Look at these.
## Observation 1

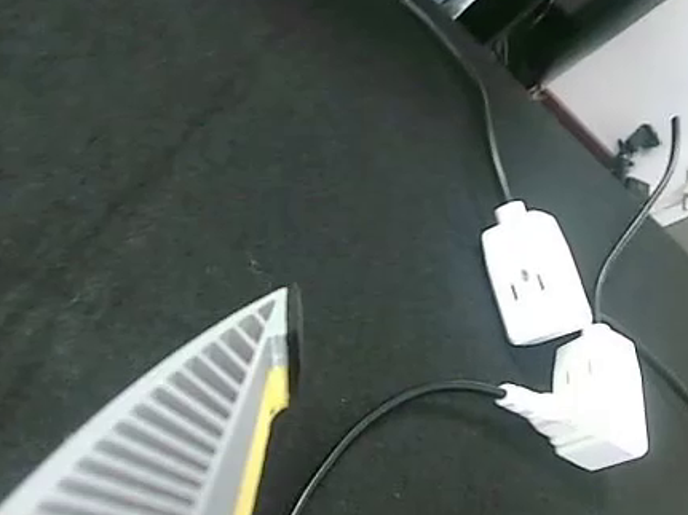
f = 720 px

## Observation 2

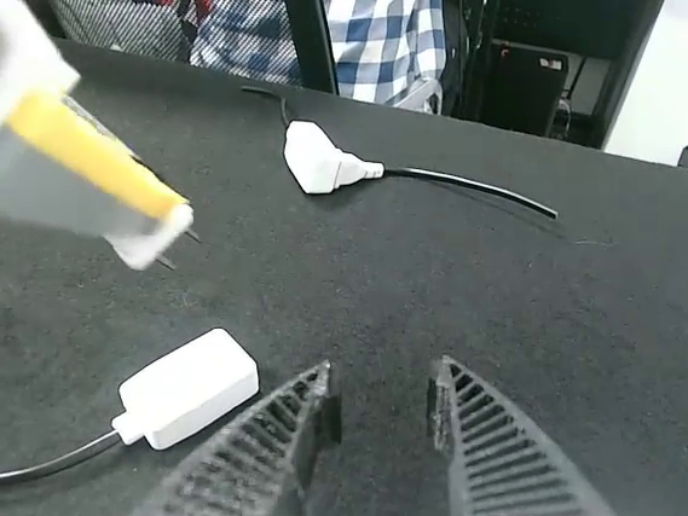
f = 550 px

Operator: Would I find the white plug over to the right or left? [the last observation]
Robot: left
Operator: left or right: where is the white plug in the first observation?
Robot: right
